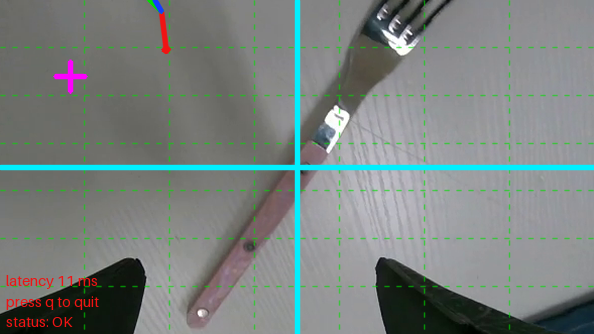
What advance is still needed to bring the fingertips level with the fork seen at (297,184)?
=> Approximately 5.1 centimetres
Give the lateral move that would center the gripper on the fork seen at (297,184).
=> Right by 1.7 centimetres
